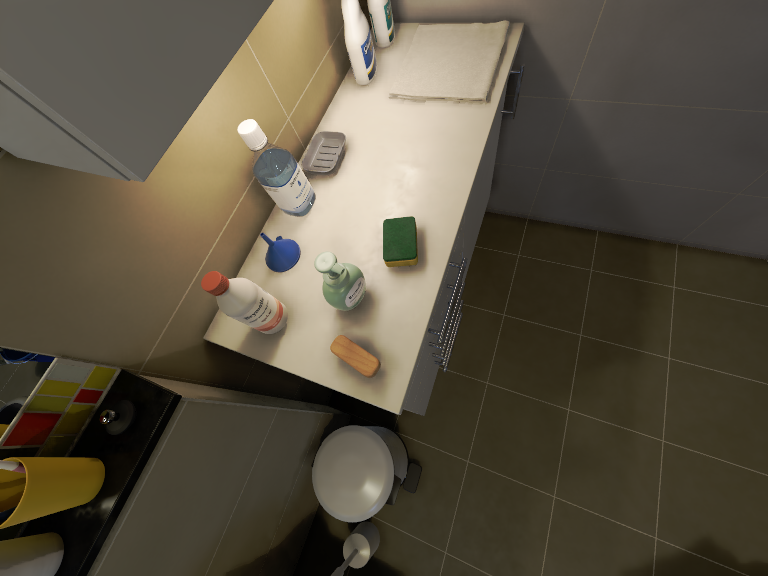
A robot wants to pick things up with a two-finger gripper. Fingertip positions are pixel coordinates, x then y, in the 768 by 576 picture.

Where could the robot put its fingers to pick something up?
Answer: [[211, 306], [226, 270]]

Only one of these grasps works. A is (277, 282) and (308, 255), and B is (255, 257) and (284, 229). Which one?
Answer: B

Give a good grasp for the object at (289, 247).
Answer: [[255, 258], [289, 232]]

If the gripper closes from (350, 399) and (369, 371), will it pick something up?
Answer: No

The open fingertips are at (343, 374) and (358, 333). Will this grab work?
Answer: Yes

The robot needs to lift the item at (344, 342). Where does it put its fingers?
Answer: [[348, 371], [367, 345]]

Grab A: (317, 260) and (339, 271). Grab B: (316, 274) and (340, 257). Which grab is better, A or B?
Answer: B

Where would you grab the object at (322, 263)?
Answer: [[319, 282], [348, 263]]

